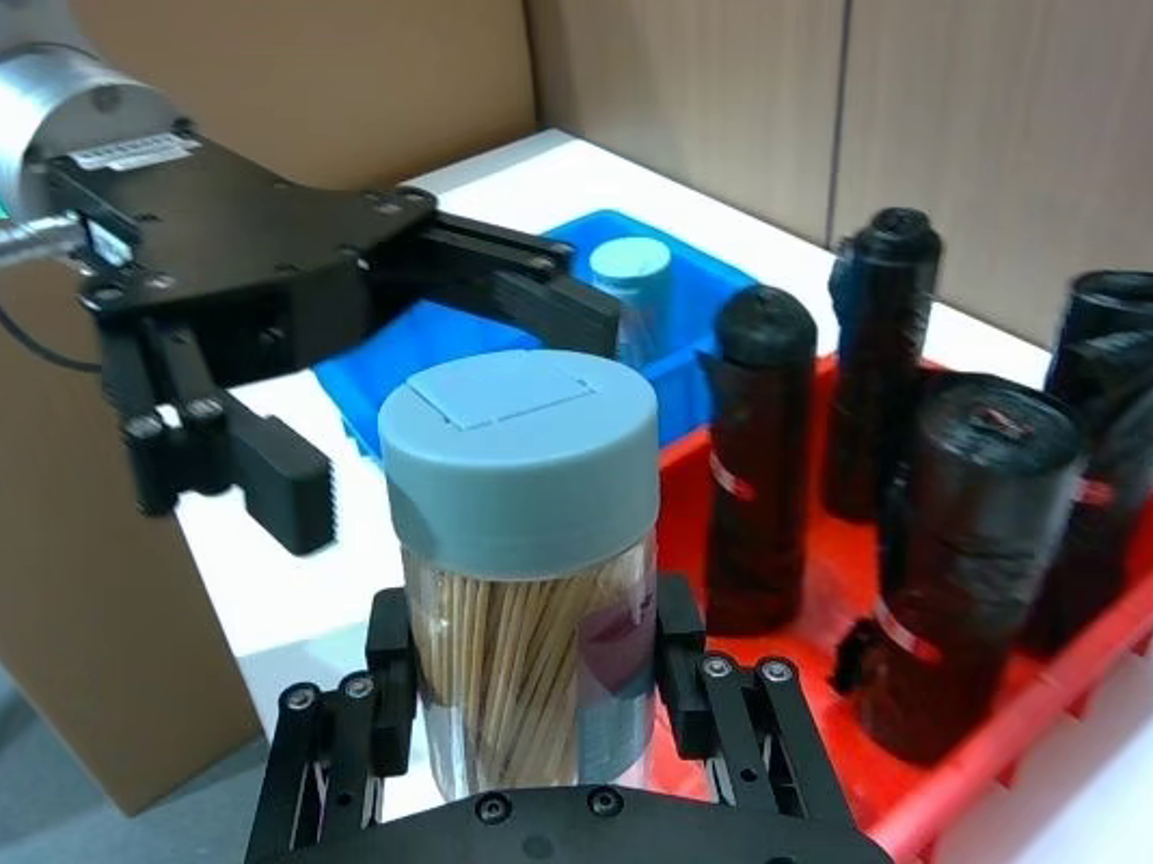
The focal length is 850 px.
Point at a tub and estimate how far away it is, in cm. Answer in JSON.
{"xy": [521, 584], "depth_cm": 13.0}
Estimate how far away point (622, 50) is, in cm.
77.2
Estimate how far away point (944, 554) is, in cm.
26.6
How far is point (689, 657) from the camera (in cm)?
14.5
